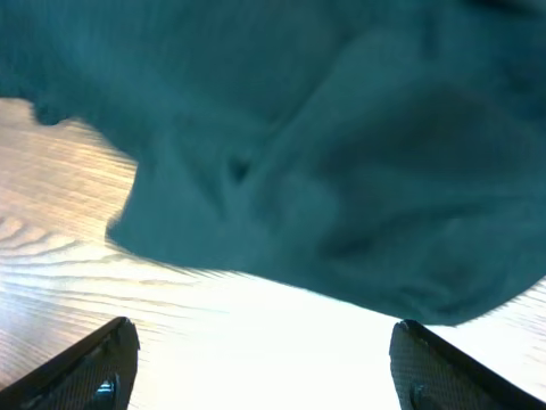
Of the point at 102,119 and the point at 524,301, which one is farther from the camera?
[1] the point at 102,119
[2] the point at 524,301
1
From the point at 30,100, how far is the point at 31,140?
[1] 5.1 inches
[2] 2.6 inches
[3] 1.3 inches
3
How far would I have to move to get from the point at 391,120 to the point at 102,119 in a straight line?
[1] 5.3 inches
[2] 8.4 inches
2
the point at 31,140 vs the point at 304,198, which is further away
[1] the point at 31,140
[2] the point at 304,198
1
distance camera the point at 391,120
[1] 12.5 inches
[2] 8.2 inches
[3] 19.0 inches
2
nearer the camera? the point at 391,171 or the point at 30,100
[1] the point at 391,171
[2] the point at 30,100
1
